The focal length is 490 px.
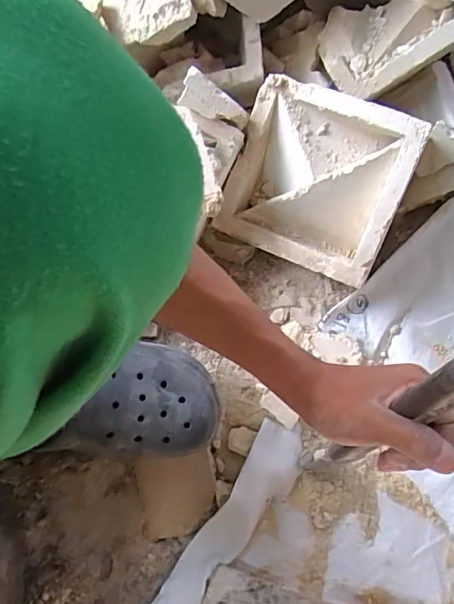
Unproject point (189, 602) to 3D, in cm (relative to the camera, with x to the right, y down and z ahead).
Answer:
(-3.9, 32.4, 54.9)

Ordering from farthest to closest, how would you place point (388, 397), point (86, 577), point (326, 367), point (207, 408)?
point (86, 577) → point (207, 408) → point (326, 367) → point (388, 397)

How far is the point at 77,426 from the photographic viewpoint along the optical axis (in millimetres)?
454

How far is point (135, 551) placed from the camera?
0.580m

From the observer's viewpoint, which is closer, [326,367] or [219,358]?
[326,367]

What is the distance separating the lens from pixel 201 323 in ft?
1.174

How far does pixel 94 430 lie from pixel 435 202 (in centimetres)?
50.0

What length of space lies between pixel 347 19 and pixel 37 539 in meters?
0.718

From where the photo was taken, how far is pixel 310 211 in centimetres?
58.7

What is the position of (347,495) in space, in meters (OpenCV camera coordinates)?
(0.142, 0.226, 0.581)

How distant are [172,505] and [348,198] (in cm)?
40.5

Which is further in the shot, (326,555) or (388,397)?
(326,555)

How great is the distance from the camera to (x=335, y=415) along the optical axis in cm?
32.4

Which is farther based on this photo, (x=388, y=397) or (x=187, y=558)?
(x=187, y=558)

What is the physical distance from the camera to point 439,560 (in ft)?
1.856

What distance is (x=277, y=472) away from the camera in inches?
22.54

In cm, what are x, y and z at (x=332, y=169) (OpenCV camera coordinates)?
(12.6, -15.8, 57.4)

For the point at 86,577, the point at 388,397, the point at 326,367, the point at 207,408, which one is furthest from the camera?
the point at 86,577

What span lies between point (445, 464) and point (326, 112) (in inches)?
16.01

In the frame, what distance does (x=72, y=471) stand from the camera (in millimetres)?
585

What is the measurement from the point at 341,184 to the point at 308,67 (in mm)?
215

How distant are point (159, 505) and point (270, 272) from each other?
30.7cm

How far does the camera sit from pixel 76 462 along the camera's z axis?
583 mm
